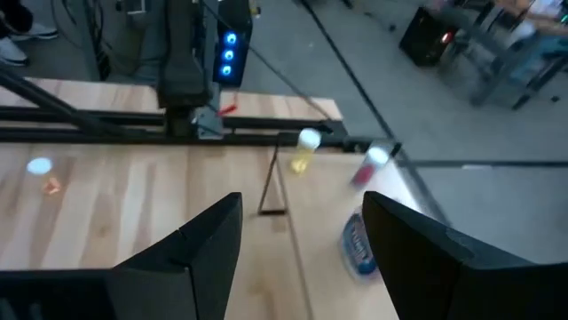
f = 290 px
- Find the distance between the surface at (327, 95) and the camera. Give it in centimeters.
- Around 240.9 centimeters
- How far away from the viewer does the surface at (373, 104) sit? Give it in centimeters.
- Around 248.0 centimeters
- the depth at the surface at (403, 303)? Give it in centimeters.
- Around 8.1 centimeters
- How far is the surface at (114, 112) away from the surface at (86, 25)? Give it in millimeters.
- Around 1029 millimeters
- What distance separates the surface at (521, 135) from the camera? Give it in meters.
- Around 2.687 meters
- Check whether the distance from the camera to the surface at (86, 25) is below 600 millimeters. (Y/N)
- N
